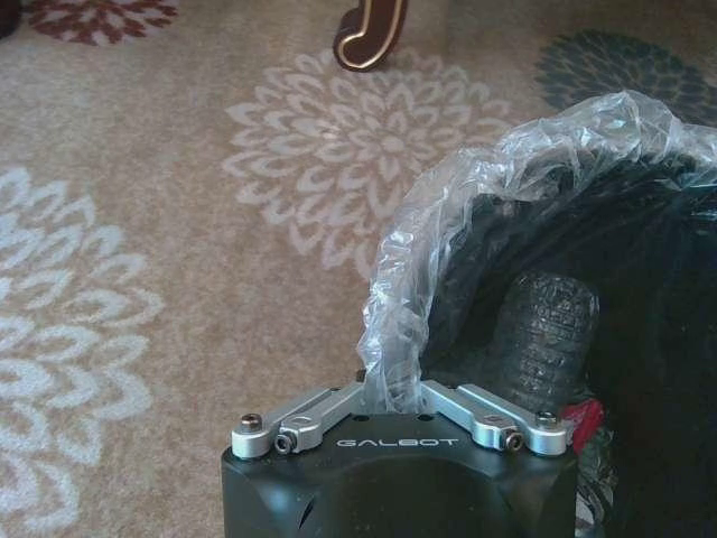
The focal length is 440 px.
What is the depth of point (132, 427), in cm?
40.6
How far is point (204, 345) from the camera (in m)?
0.452
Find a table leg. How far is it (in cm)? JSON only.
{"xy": [370, 27], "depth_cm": 63.3}
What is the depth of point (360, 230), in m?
0.549
